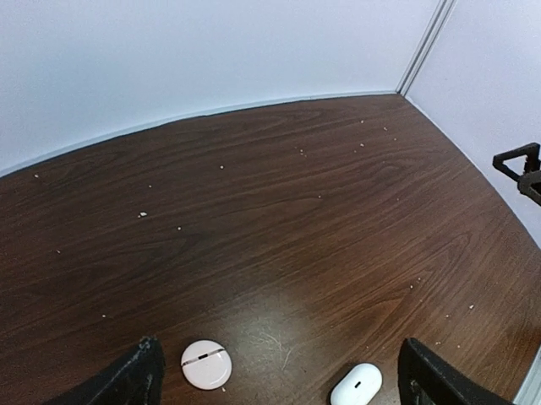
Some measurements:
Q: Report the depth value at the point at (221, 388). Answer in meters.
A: It's about 0.249 m away.
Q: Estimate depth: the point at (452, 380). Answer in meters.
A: Somewhere near 0.059 m.
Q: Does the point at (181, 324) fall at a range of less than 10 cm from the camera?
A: No.
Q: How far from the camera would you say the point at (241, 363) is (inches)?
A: Approximately 10.6 in.
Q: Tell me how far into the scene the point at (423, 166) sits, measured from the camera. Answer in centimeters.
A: Approximately 54.4 cm.
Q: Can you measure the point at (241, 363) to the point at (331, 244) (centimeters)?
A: About 19.6 cm, straight-line.
